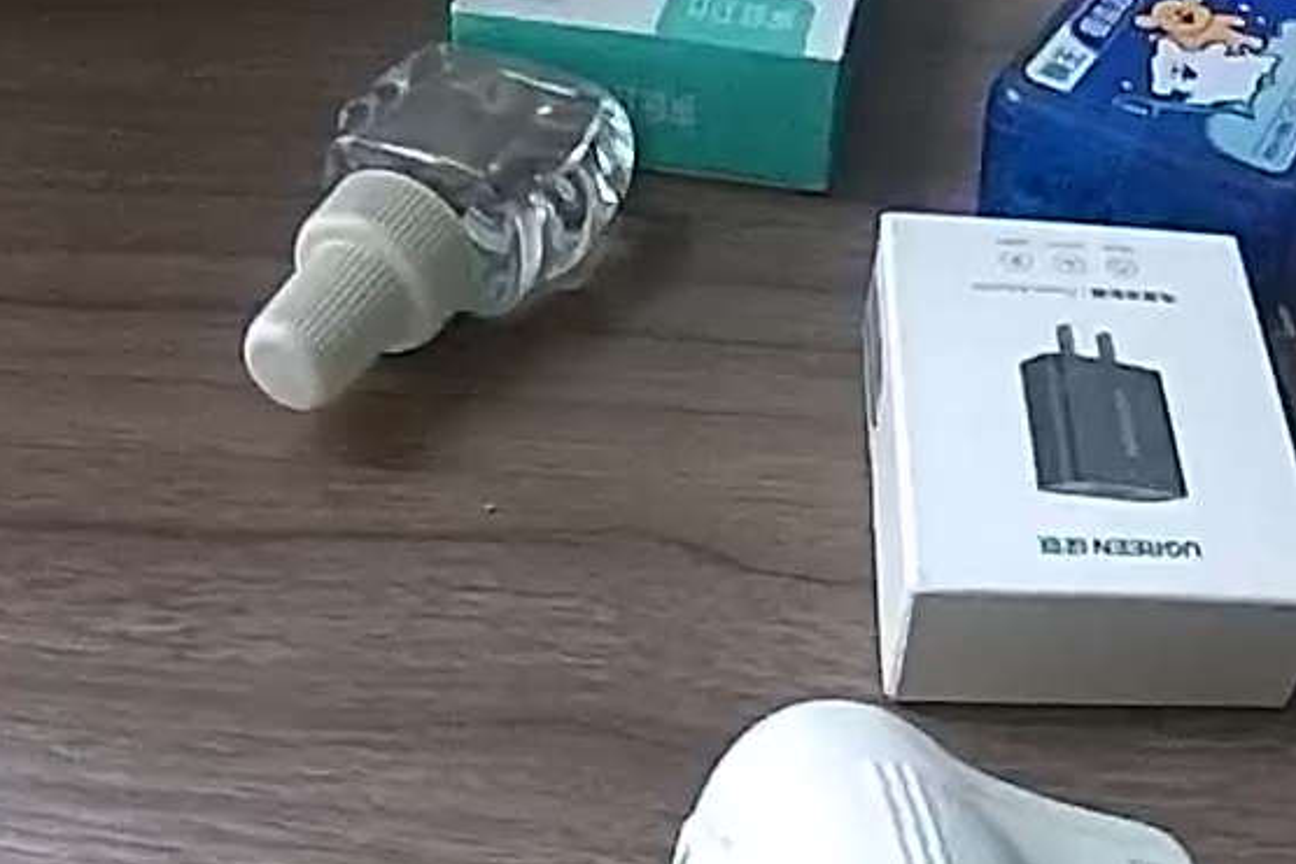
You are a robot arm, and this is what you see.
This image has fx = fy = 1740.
Relative to the white charger box at (x=1087, y=455), how far left/right, up/down and forward/back is the blue tin at (x=1192, y=71), using the camera's directions? In meters, please.
Right 0.03 metres, up 0.07 metres and forward 0.05 metres

Suppose the fingers open to 0.042 metres. Is the white charger box at (x=1087, y=455) narrow enough to slip between them? (Y/N)
N

